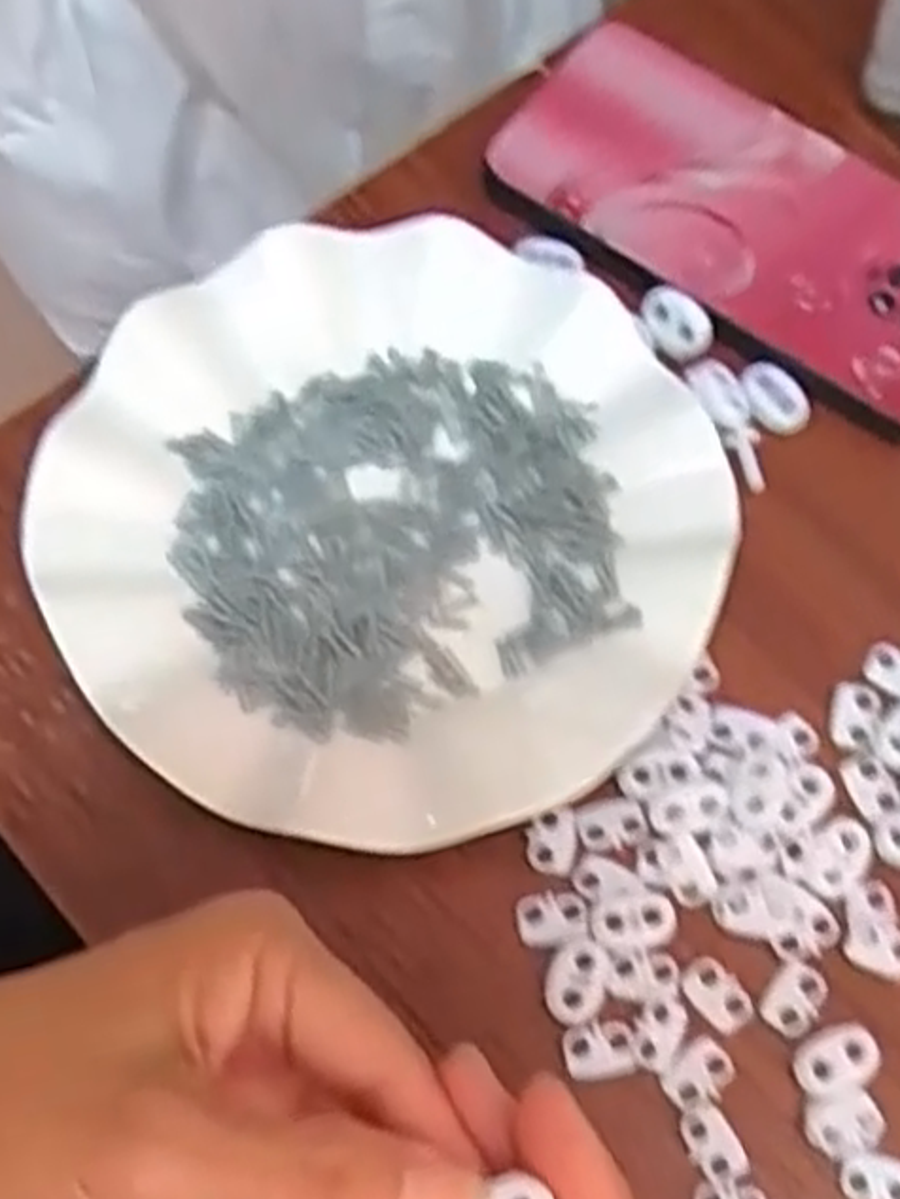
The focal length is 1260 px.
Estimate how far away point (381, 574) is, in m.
0.34
